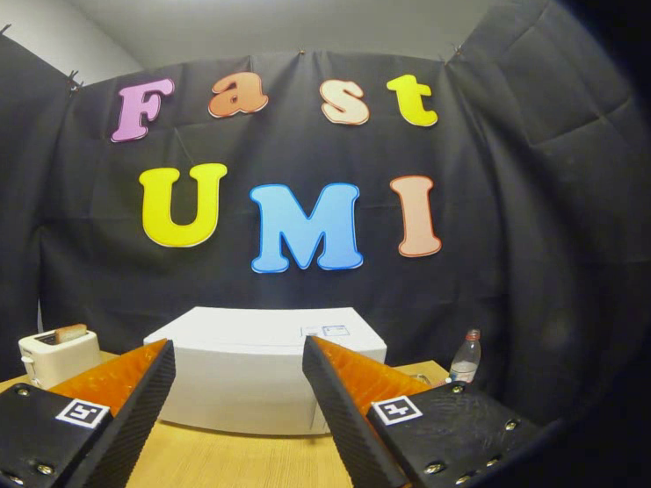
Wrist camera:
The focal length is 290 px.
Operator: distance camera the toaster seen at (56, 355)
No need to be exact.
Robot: The toaster seen at (56, 355) sits about 36 centimetres away.
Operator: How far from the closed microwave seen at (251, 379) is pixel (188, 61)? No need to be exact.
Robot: approx 135 centimetres
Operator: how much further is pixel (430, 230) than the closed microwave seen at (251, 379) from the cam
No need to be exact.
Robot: Close to 52 centimetres.
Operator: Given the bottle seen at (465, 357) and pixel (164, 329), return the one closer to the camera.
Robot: pixel (164, 329)
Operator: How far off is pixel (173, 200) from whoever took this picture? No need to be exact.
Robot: About 83 centimetres.
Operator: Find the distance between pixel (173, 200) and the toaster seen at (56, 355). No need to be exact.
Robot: Around 65 centimetres, point to point.
